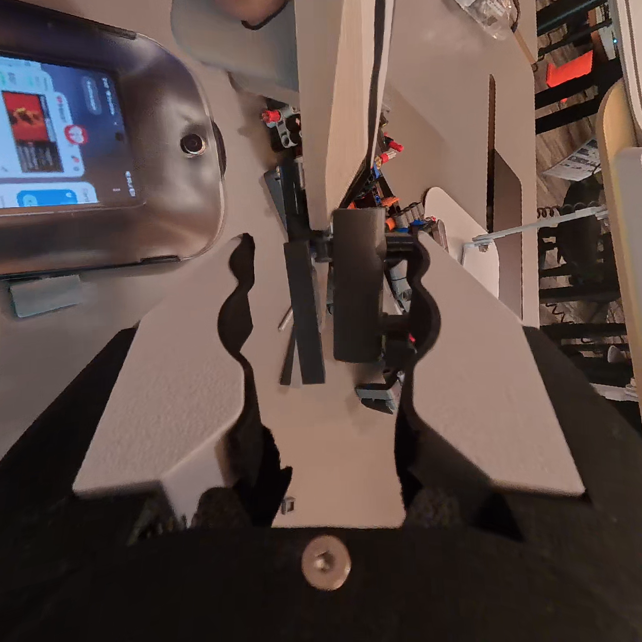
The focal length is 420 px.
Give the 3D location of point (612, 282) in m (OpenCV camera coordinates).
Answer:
(1.293, -0.181, 1.784)

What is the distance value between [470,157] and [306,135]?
437mm

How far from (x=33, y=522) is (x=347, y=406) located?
0.821 feet

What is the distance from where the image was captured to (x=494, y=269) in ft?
1.607

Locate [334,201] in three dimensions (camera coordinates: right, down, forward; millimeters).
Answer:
(5, -36, 121)

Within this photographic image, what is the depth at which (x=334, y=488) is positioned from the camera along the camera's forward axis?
0.948ft

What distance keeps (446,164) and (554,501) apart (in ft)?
1.427

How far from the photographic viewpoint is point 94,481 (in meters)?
0.065

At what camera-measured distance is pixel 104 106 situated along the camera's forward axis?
0.176 m

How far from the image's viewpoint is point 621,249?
28.2 cm

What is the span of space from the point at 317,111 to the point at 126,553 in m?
0.100

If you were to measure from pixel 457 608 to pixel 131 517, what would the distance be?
0.142 feet

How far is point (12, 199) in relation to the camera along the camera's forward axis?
0.509 feet

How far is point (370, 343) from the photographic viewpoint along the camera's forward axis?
0.130m

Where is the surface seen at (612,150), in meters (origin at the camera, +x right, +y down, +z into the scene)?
(0.208, -0.122, 0.276)

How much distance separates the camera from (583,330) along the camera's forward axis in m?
1.837

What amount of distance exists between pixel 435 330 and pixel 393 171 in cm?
30.6

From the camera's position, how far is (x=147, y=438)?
71 millimetres
